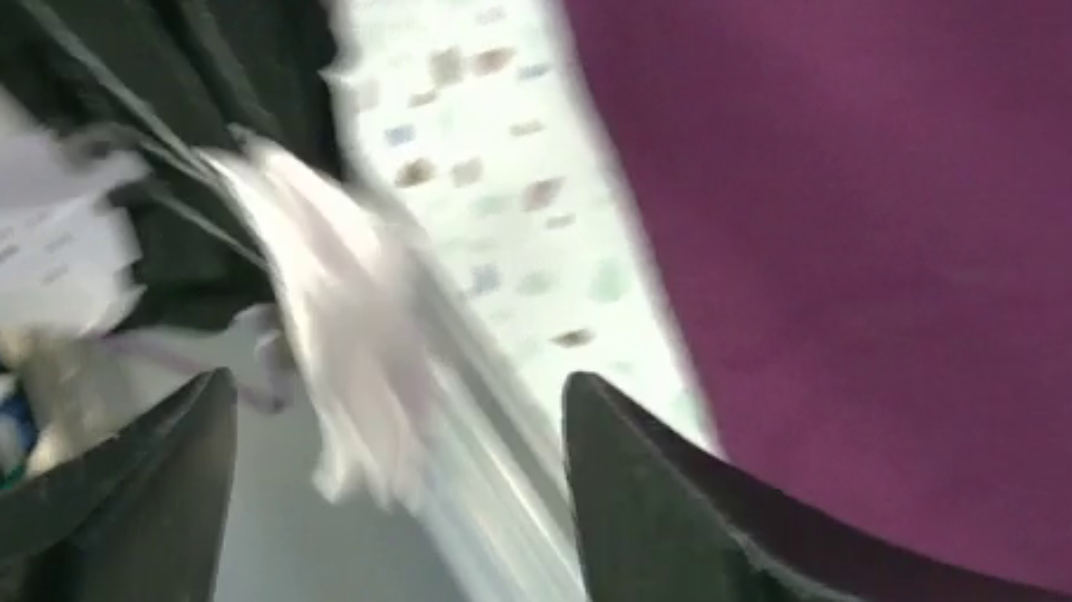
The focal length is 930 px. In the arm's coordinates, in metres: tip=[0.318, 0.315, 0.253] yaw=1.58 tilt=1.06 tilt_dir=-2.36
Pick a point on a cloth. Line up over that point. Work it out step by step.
Cloth: at (882, 123)
Where the gripper would land: (976, 240)
Offset right in the picture ~ -0.034 m
Offset up in the picture ~ 0.036 m
Picture right, in the arm's axes = (cos(yaw), sin(yaw)) = (cos(1.58), sin(1.58)) = (-0.009, 1.000)
Picture up, in the arm's axes = (-sin(yaw), cos(yaw)) = (-1.000, -0.009)
Move = offset right * picture right + offset up * picture up = -0.034 * (-0.009, 1.000) + 0.036 * (-1.000, -0.009) = (-0.036, -0.034) m
Goal = tip + move = (0.318, 0.315) + (-0.036, -0.034) = (0.282, 0.281) m
Distance to move = sqrt((-0.036)**2 + (-0.034)**2) = 0.050 m
Lined up before the move (within 0.02 m)? 0.050 >= 0.02, so no
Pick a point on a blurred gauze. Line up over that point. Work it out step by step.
Blurred gauze: at (342, 311)
Where the gripper would land: (976, 240)
Offset right in the picture ~ -0.023 m
Offset up in the picture ~ 0.008 m, after correcting for the viewing angle (in raw pixels, the point is below the landing spot)
Picture right, in the arm's axes = (cos(yaw), sin(yaw)) = (cos(1.58), sin(1.58)) = (-0.009, 1.000)
Picture up, in the arm's axes = (-sin(yaw), cos(yaw)) = (-1.000, -0.009)
Move = offset right * picture right + offset up * picture up = -0.023 * (-0.009, 1.000) + 0.008 * (-1.000, -0.009) = (-0.008, -0.023) m
Goal = tip + move = (0.318, 0.315) + (-0.008, -0.023) = (0.310, 0.292) m
Distance to move = sqrt((-0.008)**2 + (-0.023)**2) = 0.024 m
Lined up before the move (within 0.02 m)? 0.024 >= 0.02, so no
